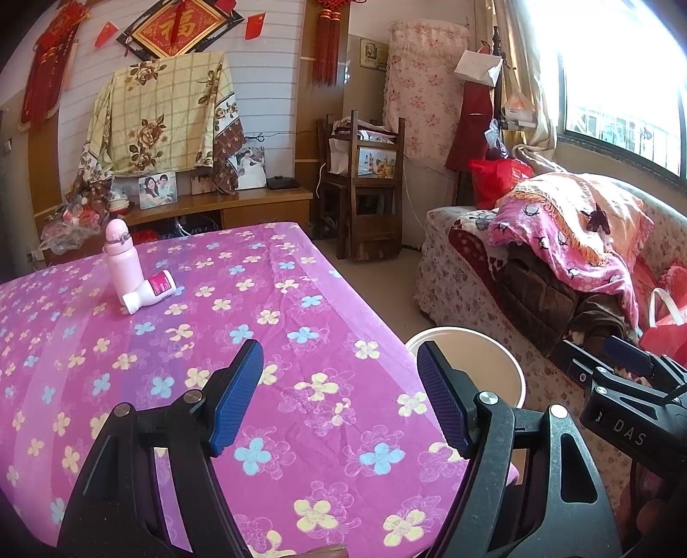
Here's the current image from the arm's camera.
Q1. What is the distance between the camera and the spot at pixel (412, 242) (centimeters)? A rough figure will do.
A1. 176 cm.

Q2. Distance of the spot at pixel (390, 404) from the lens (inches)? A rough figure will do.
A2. 11 in.

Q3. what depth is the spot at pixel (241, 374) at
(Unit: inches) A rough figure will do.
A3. 3 in.

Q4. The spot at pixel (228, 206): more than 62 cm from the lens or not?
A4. Yes.

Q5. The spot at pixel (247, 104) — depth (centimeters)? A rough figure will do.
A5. 135 cm.

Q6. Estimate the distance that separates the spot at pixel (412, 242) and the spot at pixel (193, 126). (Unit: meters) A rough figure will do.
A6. 1.61 m.

